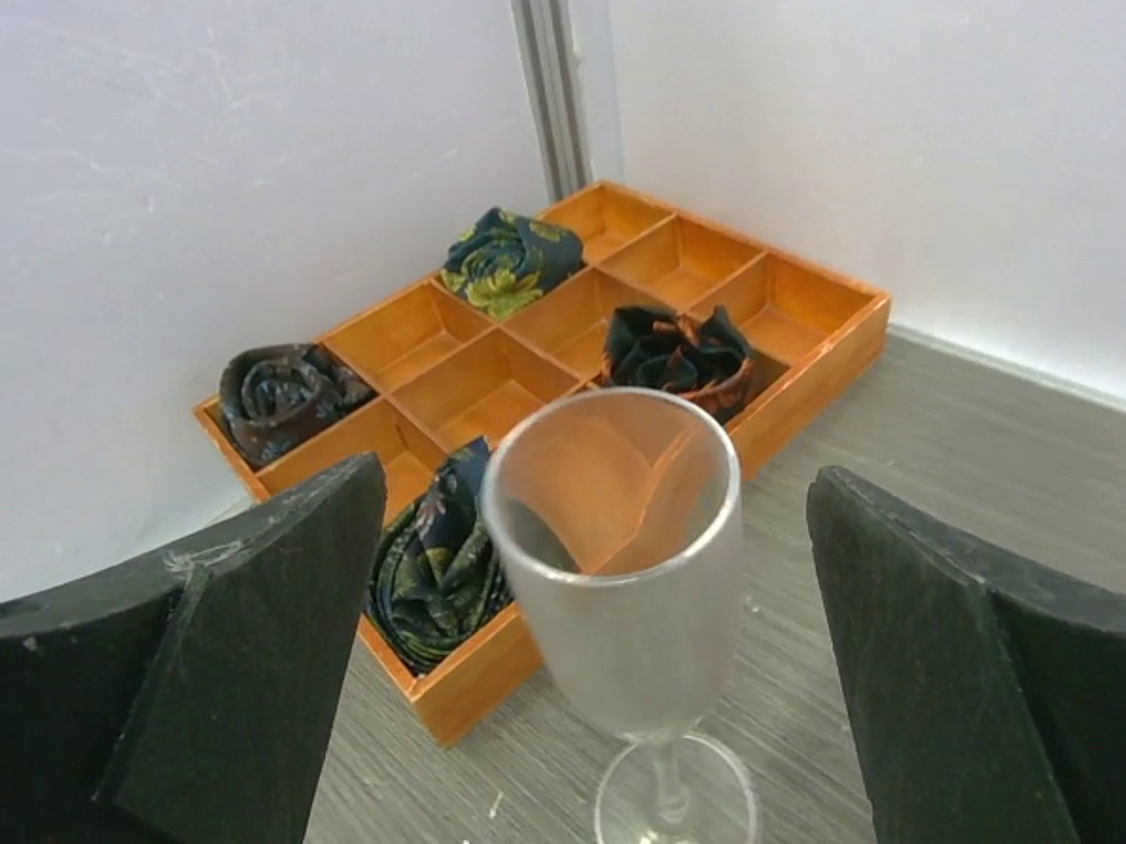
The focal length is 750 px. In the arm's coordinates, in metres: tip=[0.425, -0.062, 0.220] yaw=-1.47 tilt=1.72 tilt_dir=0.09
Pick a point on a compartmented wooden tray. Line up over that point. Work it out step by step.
Compartmented wooden tray: at (814, 352)
Where the gripper would land: (648, 834)
Offset right in the image ≈ 0.105 m
Offset up in the image ≈ 0.226 m
Image right, in the arm's axes = (cos(yaw), sin(yaw)) = (cos(-1.47), sin(-1.47)) = (0.101, -0.995)
Image up, in the arm's axes = (-sin(yaw), cos(yaw)) = (0.995, 0.101)
Move = offset right * image right + offset up * image up = 0.105 * (0.101, -0.995) + 0.226 * (0.995, 0.101) = (0.235, -0.082) m
Goal = tip + move = (0.425, -0.062) + (0.235, -0.082) = (0.660, -0.144) m
Distance to move = sqrt(0.235^2 + (-0.082)^2) = 0.249 m
Lined up before the move (within 0.02 m)? 0.249 >= 0.02, so no
